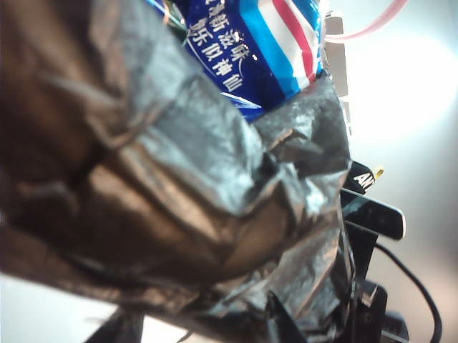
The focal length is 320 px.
Hey, is the hand aimed at the blue snack packet at (250,50) to within about 1.5 inches?
no
Along the line the hand is pointing, how far ahead of the fingertips does the blue snack packet at (250,50) lie? (Unit: inches) Number only.
4.6
